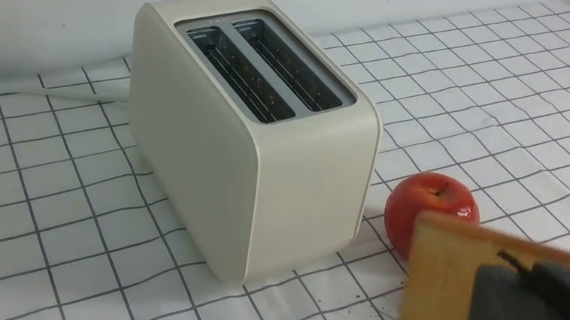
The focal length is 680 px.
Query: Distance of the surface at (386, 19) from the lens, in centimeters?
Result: It's roughly 92.5 centimeters from the lens.
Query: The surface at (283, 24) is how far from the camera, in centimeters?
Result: Roughly 56.2 centimeters.
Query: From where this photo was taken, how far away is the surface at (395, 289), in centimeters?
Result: Close to 58.8 centimeters.
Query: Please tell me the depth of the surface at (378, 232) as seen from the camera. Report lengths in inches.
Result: 25.0 inches from the camera.
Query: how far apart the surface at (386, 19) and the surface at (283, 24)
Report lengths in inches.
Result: Close to 15.6 inches.
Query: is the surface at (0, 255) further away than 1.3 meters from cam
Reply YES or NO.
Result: NO
